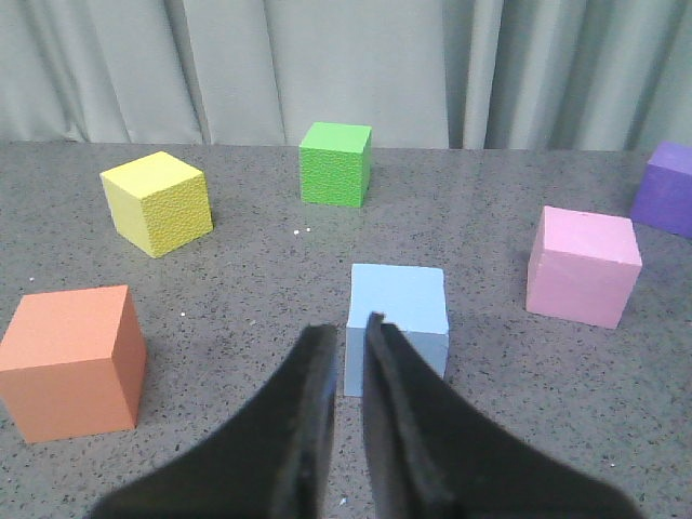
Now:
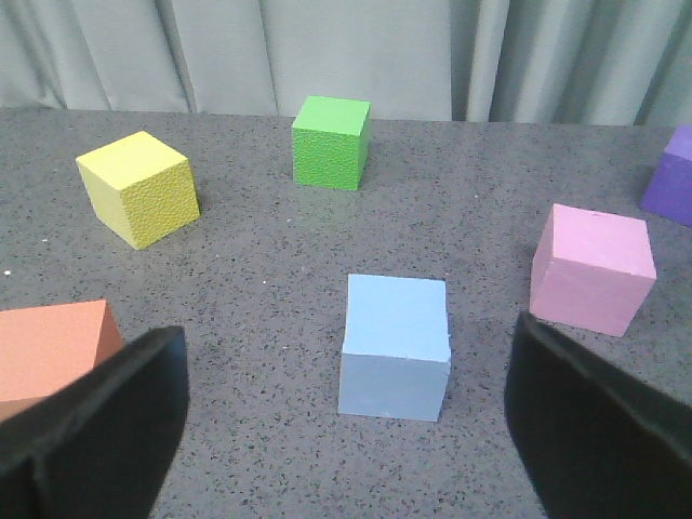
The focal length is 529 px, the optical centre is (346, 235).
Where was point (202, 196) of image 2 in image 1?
[215, 212]
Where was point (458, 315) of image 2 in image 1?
[458, 311]
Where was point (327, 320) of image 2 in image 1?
[333, 316]
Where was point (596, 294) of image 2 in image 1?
[587, 285]
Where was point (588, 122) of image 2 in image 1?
[579, 148]
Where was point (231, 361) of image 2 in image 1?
[242, 352]
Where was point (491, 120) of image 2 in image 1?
[486, 148]
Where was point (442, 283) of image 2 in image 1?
[441, 273]
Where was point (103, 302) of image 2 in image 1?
[125, 287]
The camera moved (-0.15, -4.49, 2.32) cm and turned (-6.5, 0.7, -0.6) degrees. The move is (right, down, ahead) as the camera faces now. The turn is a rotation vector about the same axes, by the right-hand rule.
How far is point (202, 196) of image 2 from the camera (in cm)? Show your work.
In image 1: (215, 212)
Lens distortion: small
Corrected for the turn = (215, 212) rotated by (6.5, -0.7, 0.6) degrees = (207, 150)
Disparity in y = 150 − 196 = -46 px
Pixels from centre = 150 − 235 = -85 px
Depth = (focal length × move down − pixels from centre × move ahead) / disparity = (529 × (-4.49) − (-85) × 2.32) / (-46) = (-2375.21 − (-197.2)) / (-46) = -2178.01 / (-46) = 47.3 cm
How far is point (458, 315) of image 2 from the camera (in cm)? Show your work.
In image 1: (458, 311)
Lens distortion: small
Corrected for the turn = (458, 311) rotated by (6.5, -0.7, 0.6) degrees = (450, 251)
Disparity in y = 251 − 315 = -64 px
Pixels from centre = 251 − 235 = 16 px
Depth = (focal length × move down − pixels from centre × move ahead) / disparity = (529 × (-4.49) − 16 × 2.32) / (-64) = (-2375.21 − 37.12) / (-64) = -2412.33 / (-64) = 37.7 cm
